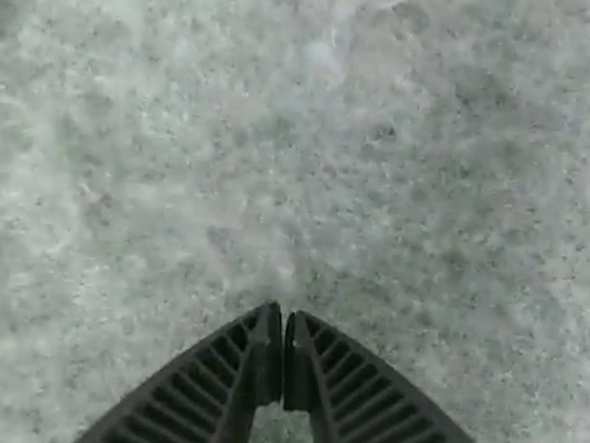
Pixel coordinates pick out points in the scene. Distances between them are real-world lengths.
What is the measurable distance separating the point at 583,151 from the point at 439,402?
7.4 cm

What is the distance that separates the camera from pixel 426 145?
0.500ft

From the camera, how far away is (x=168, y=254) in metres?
0.14

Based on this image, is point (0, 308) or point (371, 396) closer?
point (371, 396)

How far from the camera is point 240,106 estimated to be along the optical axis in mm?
149

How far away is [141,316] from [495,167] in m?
0.09

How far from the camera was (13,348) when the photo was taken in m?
0.14

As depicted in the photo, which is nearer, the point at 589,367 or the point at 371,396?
the point at 371,396

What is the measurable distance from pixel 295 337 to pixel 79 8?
93mm

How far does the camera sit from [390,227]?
5.87 inches

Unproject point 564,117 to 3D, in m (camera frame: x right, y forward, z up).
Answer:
(0.069, 0.157, 0.027)

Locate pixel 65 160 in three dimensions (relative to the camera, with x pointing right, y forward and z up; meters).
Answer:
(-0.052, 0.144, 0.014)

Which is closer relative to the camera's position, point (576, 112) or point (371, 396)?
point (371, 396)

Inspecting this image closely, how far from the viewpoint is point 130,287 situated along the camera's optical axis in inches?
5.58

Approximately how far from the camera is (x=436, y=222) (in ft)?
0.49

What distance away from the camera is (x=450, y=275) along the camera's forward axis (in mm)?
149

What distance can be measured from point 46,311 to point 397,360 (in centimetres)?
8.0

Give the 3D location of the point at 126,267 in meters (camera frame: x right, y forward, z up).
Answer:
(-0.038, 0.142, -0.010)

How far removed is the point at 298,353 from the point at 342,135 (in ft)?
0.19

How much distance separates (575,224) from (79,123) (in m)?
0.12

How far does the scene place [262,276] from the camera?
0.14 meters
